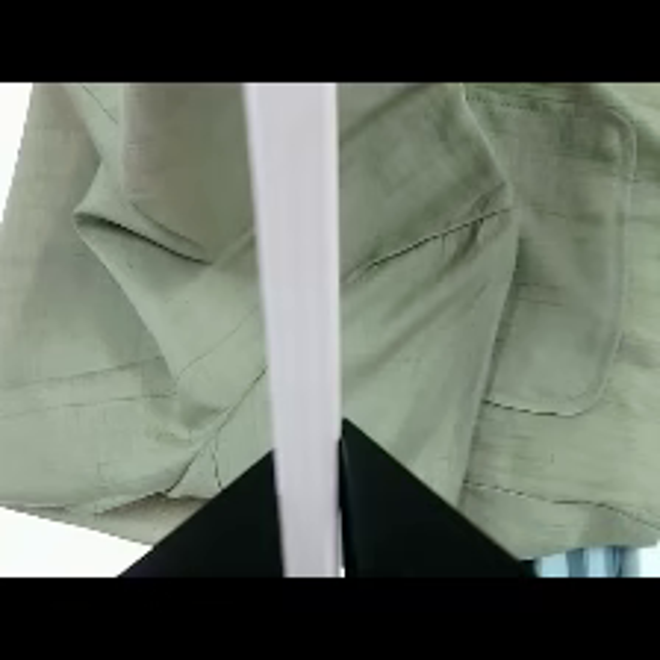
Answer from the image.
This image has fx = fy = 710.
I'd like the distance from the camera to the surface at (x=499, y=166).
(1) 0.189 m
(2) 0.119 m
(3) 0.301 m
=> 3
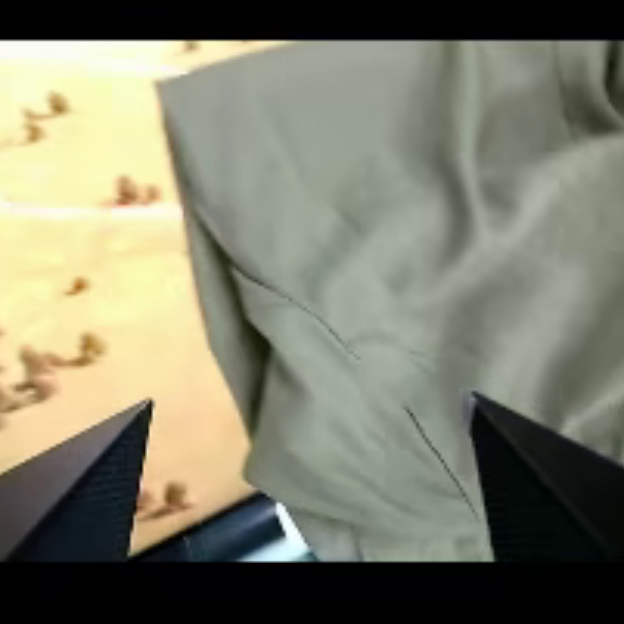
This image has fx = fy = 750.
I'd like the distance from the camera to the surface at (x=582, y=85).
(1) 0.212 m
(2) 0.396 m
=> 2
